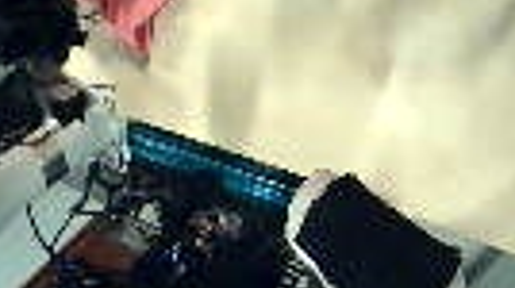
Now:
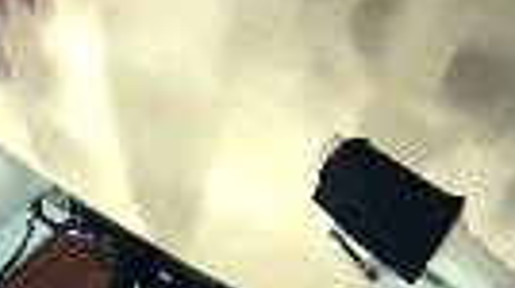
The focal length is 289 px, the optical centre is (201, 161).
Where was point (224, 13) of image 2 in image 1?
out of view
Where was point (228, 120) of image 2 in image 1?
[296, 21]
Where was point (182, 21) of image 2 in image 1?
out of view
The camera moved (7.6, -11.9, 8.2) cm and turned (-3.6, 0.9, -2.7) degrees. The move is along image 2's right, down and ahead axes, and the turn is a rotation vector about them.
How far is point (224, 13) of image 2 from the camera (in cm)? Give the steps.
Same point in image 1: out of view, so can't triangulate
Estimated depth ≈ 12.4 cm
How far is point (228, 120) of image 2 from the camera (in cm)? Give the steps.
Same point in image 1: (296, 21)
Lens distortion: too large to triangulate
Estimated depth ≈ 15.7 cm
